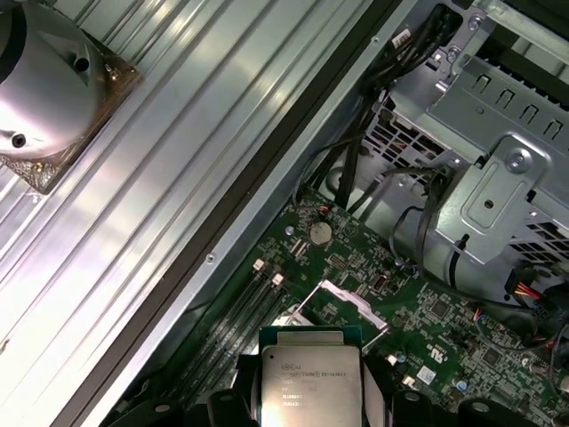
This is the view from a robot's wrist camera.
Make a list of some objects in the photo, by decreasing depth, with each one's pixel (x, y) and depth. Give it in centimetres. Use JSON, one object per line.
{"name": "black cable", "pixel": [367, 193], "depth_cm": 33.5}
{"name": "black cable", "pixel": [347, 179], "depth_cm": 33.2}
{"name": "black cable", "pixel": [402, 218], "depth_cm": 32.0}
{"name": "green motherboard", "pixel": [315, 253], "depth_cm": 31.5}
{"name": "black cable", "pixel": [434, 281], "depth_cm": 30.0}
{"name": "black cable", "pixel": [540, 343], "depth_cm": 29.0}
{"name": "black cable", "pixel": [563, 330], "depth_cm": 28.3}
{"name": "black cable", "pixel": [437, 185], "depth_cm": 25.2}
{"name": "silver metal bracket", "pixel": [484, 106], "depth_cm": 24.0}
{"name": "silver metal bracket", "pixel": [487, 205], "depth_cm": 23.4}
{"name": "black cable", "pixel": [461, 245], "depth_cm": 23.1}

